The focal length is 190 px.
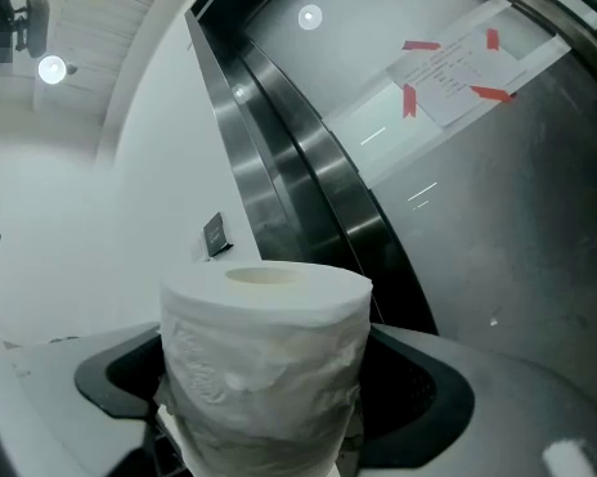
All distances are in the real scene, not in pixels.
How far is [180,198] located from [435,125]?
2.546ft

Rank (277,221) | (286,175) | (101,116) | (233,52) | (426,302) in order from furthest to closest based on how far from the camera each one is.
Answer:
(101,116) > (233,52) > (286,175) > (426,302) > (277,221)

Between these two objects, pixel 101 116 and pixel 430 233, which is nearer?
pixel 430 233

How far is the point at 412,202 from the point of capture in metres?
0.396

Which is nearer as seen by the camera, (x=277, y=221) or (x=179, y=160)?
(x=277, y=221)

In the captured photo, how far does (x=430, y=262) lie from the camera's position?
37.4cm

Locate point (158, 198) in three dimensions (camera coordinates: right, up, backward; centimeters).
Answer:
(-63.0, 18.2, -73.5)

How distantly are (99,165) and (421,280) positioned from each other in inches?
185.14

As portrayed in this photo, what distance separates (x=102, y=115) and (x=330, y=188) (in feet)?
16.899

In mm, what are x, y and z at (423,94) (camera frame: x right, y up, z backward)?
(308, 331, -364)

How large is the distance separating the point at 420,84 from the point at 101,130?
5265 mm

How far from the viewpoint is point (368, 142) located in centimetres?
44.5

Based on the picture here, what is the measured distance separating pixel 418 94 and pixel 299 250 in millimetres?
467

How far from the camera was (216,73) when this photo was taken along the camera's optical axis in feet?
1.438

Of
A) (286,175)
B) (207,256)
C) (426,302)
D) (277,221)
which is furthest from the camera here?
(286,175)

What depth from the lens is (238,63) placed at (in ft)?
2.309

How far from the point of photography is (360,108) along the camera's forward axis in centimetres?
45.1

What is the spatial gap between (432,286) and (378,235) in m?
0.156

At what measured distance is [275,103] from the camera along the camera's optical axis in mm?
593

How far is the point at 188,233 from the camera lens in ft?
1.831

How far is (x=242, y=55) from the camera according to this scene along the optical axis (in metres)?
0.713

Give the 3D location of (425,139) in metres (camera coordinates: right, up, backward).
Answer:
(0.287, 0.213, -0.374)
